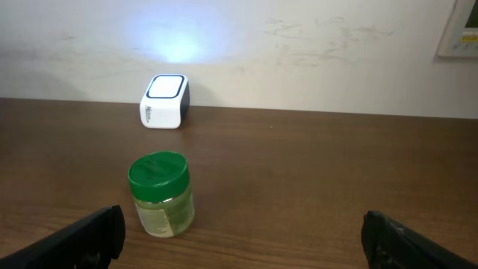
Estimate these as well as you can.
Quick one: fingertip distance to the green-lidded jar at pixel 158,172?
1. 11 cm
2. 19 cm
Answer: 2.
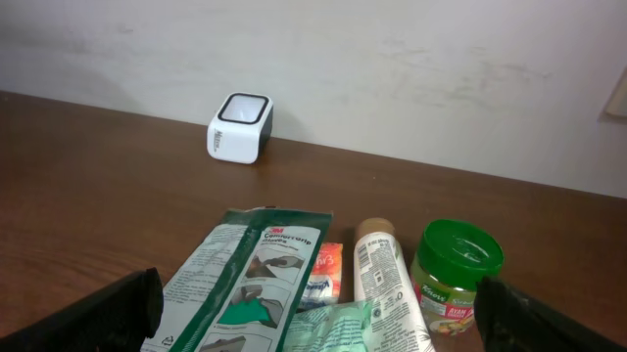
Quick one: fingertip distance to the package at pixel 320,294?
1. 30 cm
2. 20 cm
Answer: 2.
